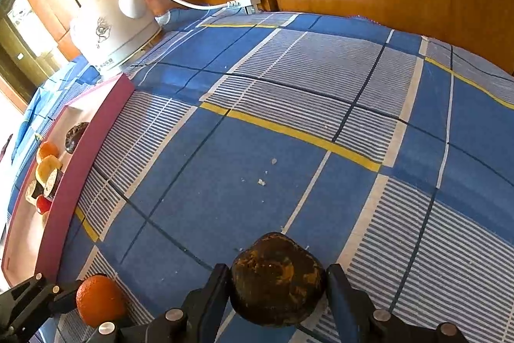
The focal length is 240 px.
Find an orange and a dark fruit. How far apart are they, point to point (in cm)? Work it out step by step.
Orange: pixel (100, 302), depth ~ 11.5 cm
Dark fruit: pixel (279, 282), depth ~ 10.4 cm
Offset in the image plane ~ 12.1 cm
Depth offset = 11.5 - 10.4 = 1.1 cm
Straight-line distance = sqrt(offset in the image plane**2 + depth offset**2) = sqrt(12.1**2 + 1.1**2) = 12.1 cm
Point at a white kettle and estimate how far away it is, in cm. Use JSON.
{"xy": [107, 37], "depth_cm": 23.5}
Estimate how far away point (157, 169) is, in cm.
18.0
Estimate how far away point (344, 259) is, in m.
0.128
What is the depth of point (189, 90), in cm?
21.4
